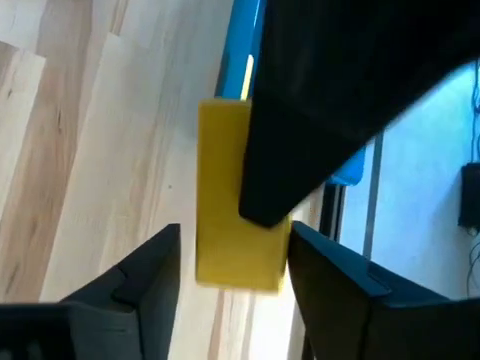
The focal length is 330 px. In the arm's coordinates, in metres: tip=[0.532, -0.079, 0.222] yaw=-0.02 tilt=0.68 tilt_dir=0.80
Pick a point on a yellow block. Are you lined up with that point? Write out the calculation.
Yellow block: pixel (241, 249)
Going straight down, the gripper lands at: (235, 235)
Gap right in the picture ≈ -0.002 m
Gap up in the picture ≈ -0.004 m
Picture right, in the arm's axes = (cos(yaw), sin(yaw)) = (cos(-0.02), sin(-0.02)) = (1.000, -0.020)
Picture up, in the arm's axes = (-sin(yaw), cos(yaw)) = (0.020, 1.000)
Move = gap right × picture right + gap up × picture up = -0.002 × (1.000, -0.020) + (-0.004) × (0.020, 1.000) = (-0.002, -0.004) m
New position = tip + move = (0.532, -0.079) + (-0.002, -0.004) = (0.530, -0.083) m
Length of the move = √((-0.002)² + (-0.004)²) = 0.004 m
Lined up (within 0.02 m)? 0.004 < 0.02, so yes
